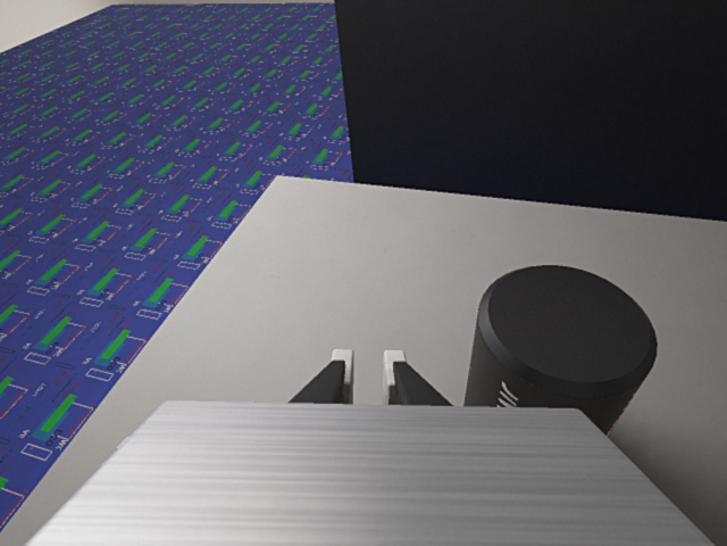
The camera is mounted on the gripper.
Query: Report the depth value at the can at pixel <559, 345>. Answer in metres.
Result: 0.187 meters.
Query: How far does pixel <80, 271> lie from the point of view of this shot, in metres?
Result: 1.780 meters.
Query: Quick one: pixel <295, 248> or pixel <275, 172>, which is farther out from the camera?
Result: Pixel <275, 172>.
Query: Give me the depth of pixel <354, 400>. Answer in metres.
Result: 0.298 meters.
